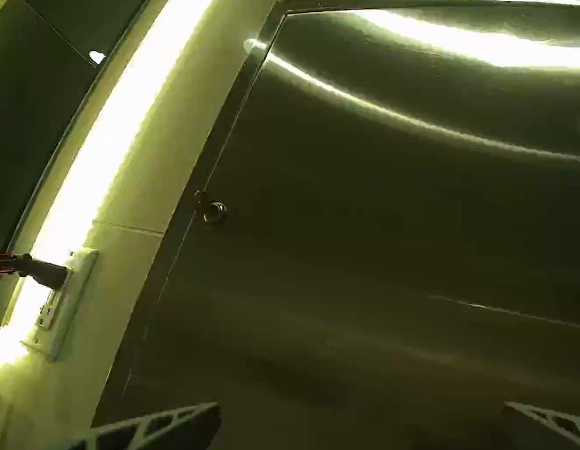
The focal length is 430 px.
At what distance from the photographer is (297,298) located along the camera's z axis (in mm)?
327

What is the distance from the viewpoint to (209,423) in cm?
10.2

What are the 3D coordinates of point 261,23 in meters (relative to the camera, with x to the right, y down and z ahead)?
(-0.036, -0.234, 0.516)

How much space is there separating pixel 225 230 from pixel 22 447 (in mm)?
304

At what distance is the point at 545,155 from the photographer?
0.952ft

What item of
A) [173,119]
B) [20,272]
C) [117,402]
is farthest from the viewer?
[173,119]

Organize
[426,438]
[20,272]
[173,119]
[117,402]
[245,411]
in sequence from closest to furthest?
[426,438]
[245,411]
[117,402]
[20,272]
[173,119]

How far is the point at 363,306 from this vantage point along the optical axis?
301 mm

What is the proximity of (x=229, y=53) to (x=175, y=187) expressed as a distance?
0.581ft

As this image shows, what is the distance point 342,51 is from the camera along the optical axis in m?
0.428

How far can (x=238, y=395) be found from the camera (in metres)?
0.313

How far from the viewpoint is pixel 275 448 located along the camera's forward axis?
283 millimetres

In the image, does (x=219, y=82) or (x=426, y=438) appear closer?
(x=426, y=438)

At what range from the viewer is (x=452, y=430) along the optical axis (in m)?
0.237

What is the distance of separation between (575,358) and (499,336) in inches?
1.94

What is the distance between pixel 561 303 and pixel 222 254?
0.270 m

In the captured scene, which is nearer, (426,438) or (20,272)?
(426,438)

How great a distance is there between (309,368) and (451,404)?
104 millimetres

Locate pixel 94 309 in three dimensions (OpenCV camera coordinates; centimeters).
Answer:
(-19.5, 8.0, 42.8)

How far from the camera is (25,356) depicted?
44.9cm

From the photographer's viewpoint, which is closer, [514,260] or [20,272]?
[514,260]

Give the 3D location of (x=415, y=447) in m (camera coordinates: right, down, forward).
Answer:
(0.077, 0.140, 0.243)

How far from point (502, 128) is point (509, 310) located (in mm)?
147
